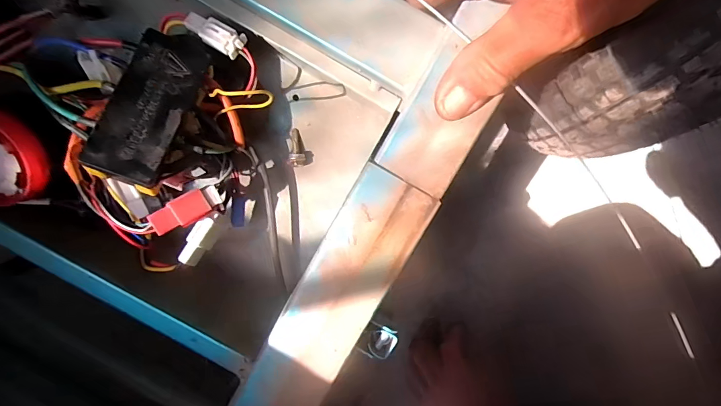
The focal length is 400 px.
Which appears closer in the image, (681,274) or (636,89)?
(636,89)

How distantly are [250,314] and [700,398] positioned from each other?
0.481m

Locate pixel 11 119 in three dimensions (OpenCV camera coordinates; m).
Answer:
(-0.186, -0.044, 0.210)

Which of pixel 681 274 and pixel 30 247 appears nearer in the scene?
pixel 30 247

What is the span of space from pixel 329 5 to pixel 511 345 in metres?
0.445

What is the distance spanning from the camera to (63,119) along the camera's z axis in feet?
0.651

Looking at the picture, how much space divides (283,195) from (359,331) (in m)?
0.107

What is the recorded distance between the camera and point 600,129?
23.9cm

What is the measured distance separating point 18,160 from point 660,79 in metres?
0.328

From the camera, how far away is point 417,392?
0.493 m

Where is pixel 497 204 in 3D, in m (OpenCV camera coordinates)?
(0.176, 0.002, 0.510)

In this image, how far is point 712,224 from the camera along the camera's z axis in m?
0.448

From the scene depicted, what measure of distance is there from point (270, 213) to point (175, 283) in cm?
9.0

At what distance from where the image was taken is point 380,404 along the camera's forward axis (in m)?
0.517

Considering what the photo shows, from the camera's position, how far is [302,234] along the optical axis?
0.275m

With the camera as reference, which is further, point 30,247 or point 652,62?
point 30,247

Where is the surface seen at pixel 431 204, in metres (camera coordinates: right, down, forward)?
(0.036, 0.001, 0.202)

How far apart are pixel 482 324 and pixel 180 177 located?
1.352ft

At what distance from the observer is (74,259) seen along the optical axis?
0.231 meters

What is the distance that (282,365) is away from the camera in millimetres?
217

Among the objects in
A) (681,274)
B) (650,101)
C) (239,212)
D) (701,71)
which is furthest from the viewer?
(681,274)

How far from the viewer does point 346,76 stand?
0.765 feet

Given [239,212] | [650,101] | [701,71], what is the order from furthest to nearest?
[239,212] > [650,101] > [701,71]
